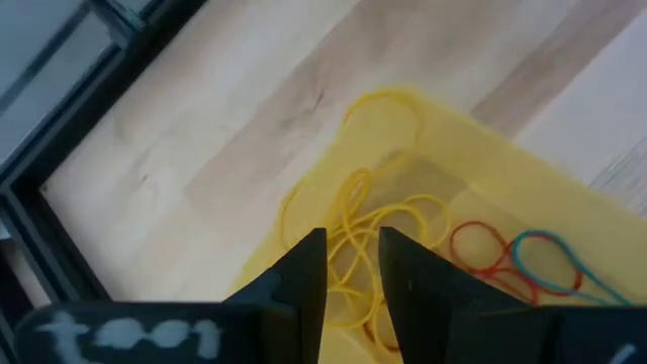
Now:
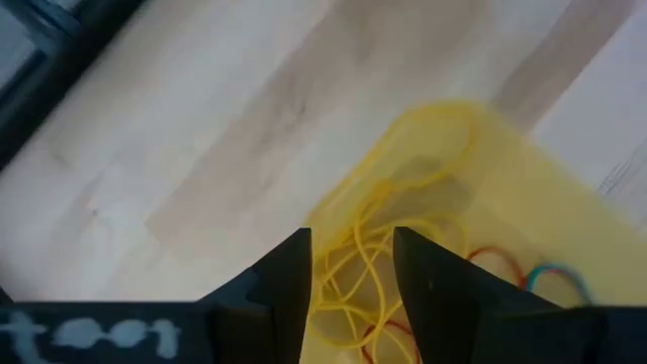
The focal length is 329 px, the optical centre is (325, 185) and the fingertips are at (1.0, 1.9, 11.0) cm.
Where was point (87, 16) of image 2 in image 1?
[152, 18]
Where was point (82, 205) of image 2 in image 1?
[135, 171]
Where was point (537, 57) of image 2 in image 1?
[537, 53]
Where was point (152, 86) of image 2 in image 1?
[199, 74]
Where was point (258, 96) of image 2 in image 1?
[284, 84]
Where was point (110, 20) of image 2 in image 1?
[170, 21]
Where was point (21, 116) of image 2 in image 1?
[97, 97]
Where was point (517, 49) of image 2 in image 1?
[518, 45]
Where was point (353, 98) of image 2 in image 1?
[366, 86]
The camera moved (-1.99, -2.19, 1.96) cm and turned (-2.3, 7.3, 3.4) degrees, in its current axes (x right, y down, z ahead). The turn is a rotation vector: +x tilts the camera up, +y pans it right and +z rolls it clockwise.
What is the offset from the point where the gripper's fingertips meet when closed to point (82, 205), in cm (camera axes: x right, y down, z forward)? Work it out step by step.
Match in image 1: (135, 171)
Lens distortion: small
Without the rotation = (135, 171) rotated by (2.3, -7.3, -3.4) degrees = (73, 170)
Disparity in y = 170 − 205 = -35 px
Pixels from centre = 170 − 185 = -15 px
Depth = (focal length × move down − pixels from centre × move ahead) / disparity = (329 × (-2.19) − (-15) × 1.96) / (-35) = (-720.51 − (-29.4)) / (-35) = -691.11 / (-35) = 19.7 cm
Right of the camera ≈ -14.7 cm
Down from the camera ≈ 1.2 cm
Offset = (right, down, depth) − fingertips = (-14.7, 1.2, 19.7) − (1.0, 1.9, 11.0) = (-15.7, -0.7, 8.7) cm
Between the fingers? no
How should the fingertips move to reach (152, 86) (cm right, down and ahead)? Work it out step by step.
Match in image 1: (199, 74)
Lens distortion: small
Without the rotation = (199, 74) rotated by (2.3, -7.3, -3.4) degrees = (138, 61)
Disparity in y = 61 − 86 = -25 px
Pixels from centre = 61 − 185 = -124 px
Depth = (focal length × move down − pixels from centre × move ahead) / disparity = (329 × (-2.19) − (-124) × 1.96) / (-25) = (-720.51 − (-243.04)) / (-25) = -477.47 / (-25) = 19.1 cm
Right of the camera ≈ -10.2 cm
Down from the camera ≈ -5.8 cm
Offset = (right, down, depth) − fingertips = (-10.2, -5.8, 19.1) − (1.0, 1.9, 11.0) = (-11.2, -7.7, 8.1) cm
Between the fingers? no
